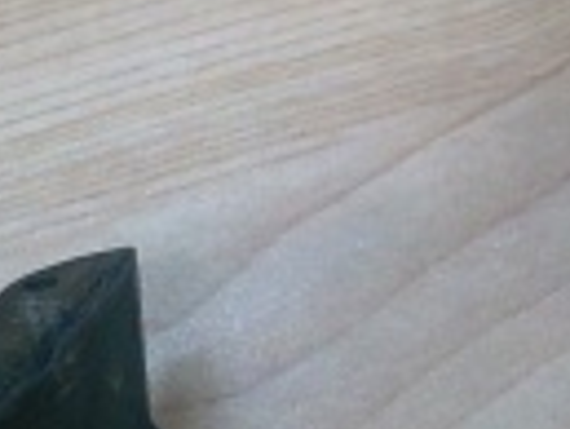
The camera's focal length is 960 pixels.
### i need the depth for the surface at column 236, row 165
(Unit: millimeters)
119

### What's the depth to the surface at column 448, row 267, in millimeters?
109

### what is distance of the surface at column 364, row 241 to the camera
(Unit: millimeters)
112

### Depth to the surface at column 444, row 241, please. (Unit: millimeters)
111

